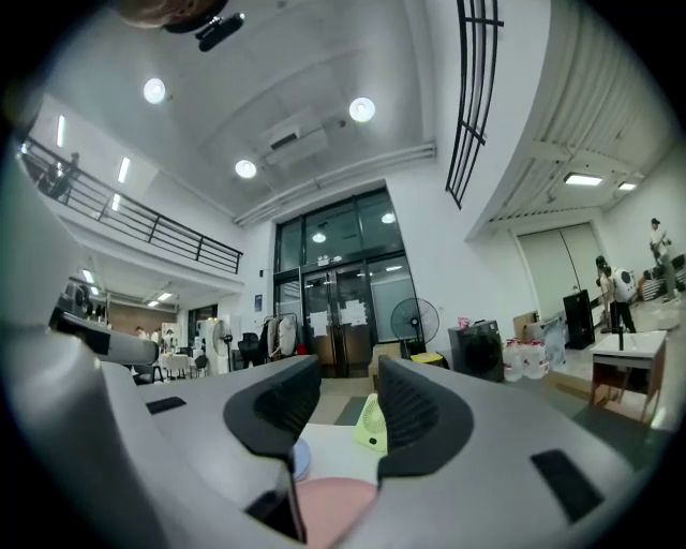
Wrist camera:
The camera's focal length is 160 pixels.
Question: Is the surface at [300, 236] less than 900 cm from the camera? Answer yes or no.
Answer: Yes.

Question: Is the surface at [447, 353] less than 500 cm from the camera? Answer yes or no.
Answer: Yes.

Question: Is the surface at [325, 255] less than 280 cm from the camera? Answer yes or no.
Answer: No.

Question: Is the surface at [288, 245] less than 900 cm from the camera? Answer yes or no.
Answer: Yes.

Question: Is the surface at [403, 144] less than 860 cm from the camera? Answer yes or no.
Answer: Yes.

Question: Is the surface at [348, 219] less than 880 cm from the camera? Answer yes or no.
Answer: Yes.

